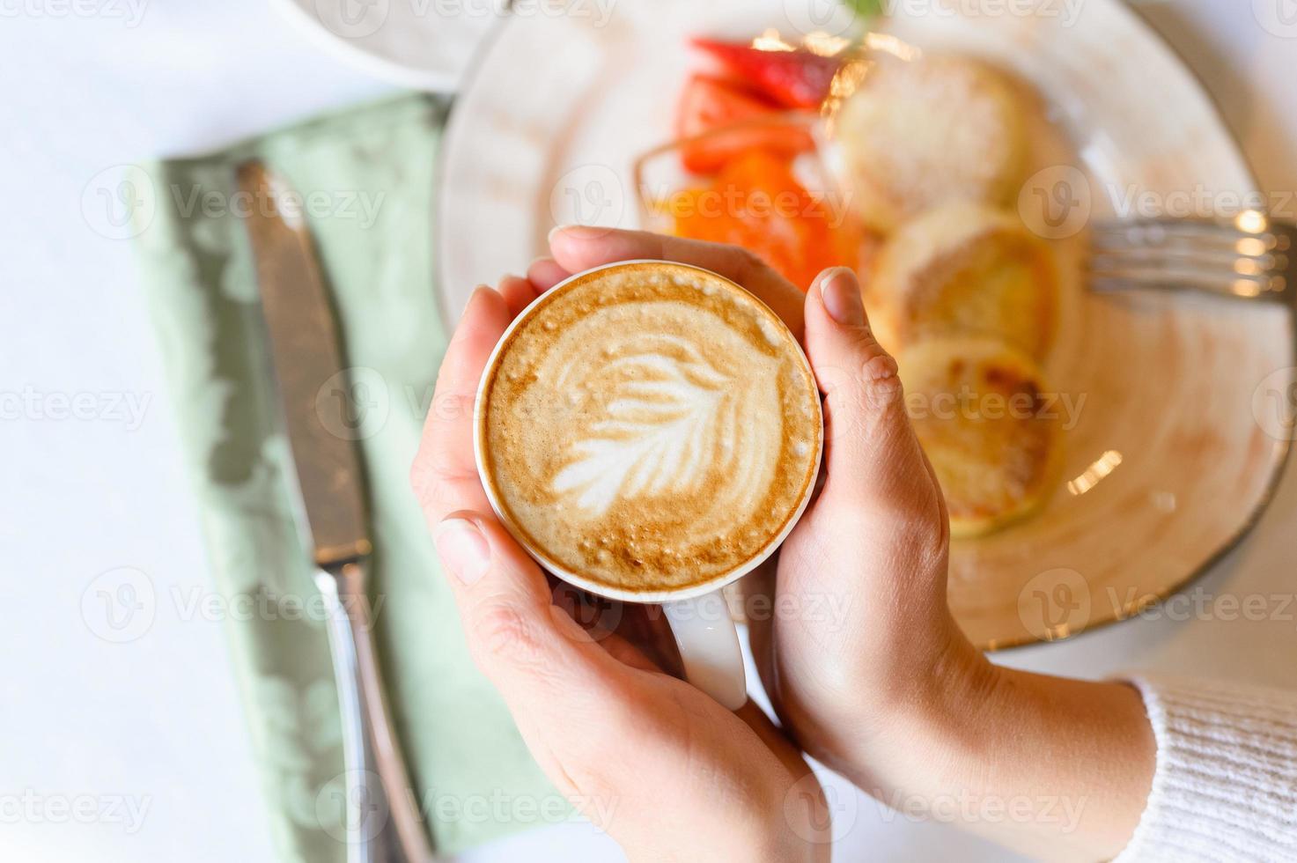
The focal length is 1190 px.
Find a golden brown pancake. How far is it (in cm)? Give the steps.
Location: (983, 427)
Opposite edges: (949, 339), (1014, 518)
Span in pixels = √((1014 - 949)² + (518 - 339)²) = 190 px
Physical span ≈ 6.0 cm
Depth = focal length × physical span / span in pixels = 1190 × 6.0 / 190 = 37.6 cm
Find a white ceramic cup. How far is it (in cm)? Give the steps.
Location: (684, 604)
Opposite edges: (512, 323), (746, 697)
Span in pixels = √((746 - 512)² + (697 - 323)²) = 441 px
Physical span ≈ 10.3 cm
Depth = focal length × physical span / span in pixels = 1190 × 10.3 / 441 = 27.8 cm
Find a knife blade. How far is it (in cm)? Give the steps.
Location: (305, 372)
Opposite edges: (262, 165), (344, 562)
Span in pixels = √((344 - 262)² + (562 - 165)²) = 405 px
Physical span ≈ 12.9 cm
Depth = focal length × physical span / span in pixels = 1190 × 12.9 / 405 = 37.9 cm
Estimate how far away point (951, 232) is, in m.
0.384
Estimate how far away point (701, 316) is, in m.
0.285
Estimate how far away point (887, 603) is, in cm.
28.8
